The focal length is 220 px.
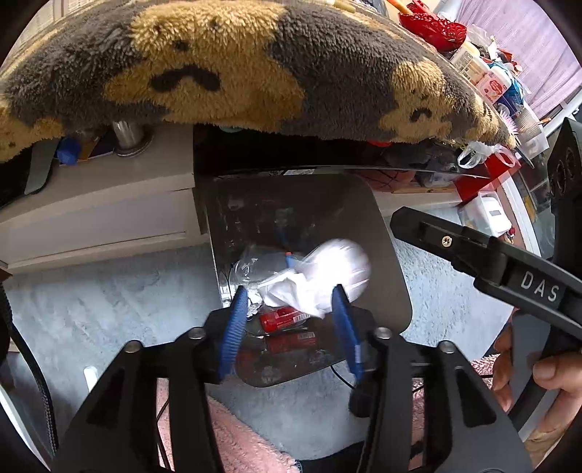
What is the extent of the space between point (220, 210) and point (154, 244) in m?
0.238

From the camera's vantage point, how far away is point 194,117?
4.84 inches

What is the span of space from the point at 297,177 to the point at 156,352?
0.213m

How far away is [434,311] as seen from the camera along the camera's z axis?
1.687 ft

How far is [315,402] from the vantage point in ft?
1.165

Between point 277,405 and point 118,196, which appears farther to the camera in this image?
point 277,405

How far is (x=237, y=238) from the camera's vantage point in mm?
196

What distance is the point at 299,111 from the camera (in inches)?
5.65

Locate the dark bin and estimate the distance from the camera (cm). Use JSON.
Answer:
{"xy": [386, 255], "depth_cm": 23.7}

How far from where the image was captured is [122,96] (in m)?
0.081

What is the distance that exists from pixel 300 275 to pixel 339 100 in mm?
149

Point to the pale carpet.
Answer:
(102,291)

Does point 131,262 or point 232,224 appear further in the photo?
point 131,262

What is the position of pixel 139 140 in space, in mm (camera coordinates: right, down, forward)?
(-175, -109, 198)

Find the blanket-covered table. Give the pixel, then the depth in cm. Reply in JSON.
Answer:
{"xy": [226, 73], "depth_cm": 9.8}

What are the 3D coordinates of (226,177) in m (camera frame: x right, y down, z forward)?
(-0.071, -0.062, 0.232)

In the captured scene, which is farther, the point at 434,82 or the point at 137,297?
the point at 137,297

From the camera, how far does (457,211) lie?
705mm

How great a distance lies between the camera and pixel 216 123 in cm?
13.6

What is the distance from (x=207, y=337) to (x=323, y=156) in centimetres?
26.2
